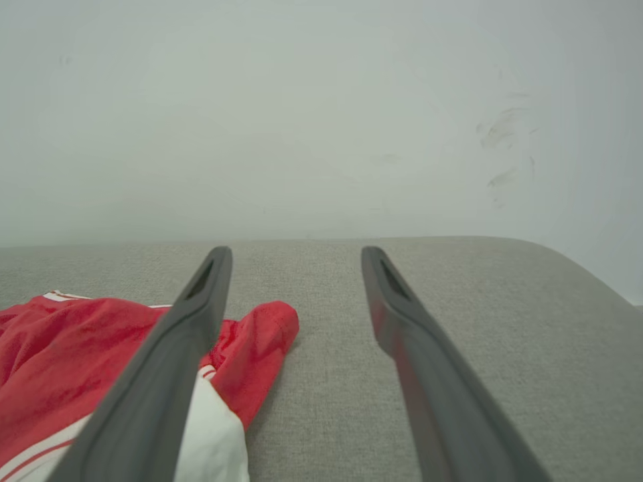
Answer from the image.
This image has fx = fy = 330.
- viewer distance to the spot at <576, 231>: 67.0 centimeters
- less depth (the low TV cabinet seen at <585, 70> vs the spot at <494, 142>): low TV cabinet not found
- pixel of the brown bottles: not visible
